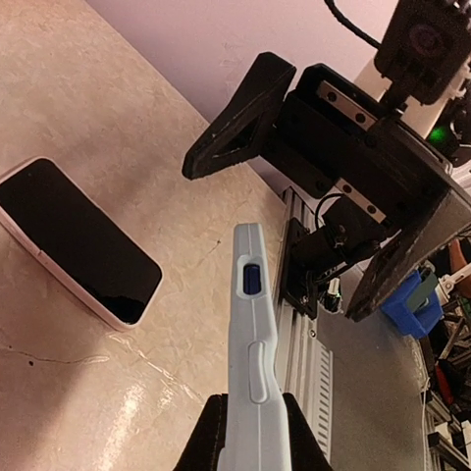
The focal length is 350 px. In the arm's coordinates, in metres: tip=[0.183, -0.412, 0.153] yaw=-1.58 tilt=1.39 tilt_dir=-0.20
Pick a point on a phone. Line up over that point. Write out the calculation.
Phone: at (35, 200)
Spot straight below the gripper: (74, 452)
Offset right in the picture ≈ -0.090 m
Offset up in the picture ≈ 0.150 m
Picture right, in the arm's axes = (cos(yaw), sin(yaw)) = (cos(-1.58), sin(-1.58)) = (-0.009, -1.000)
Picture up, in the arm's axes = (-sin(yaw), cos(yaw)) = (1.000, -0.009)
Move = offset right * picture right + offset up * picture up = -0.090 * (-0.009, -1.000) + 0.150 * (1.000, -0.009) = (0.151, 0.089) m
New position = tip + move = (0.183, -0.412) + (0.151, 0.089) = (0.334, -0.323) m
Length of the move = sqrt(0.151^2 + 0.089^2) = 0.175 m
Lined up before the move (within 0.02 m)? 0.175 >= 0.02, so no
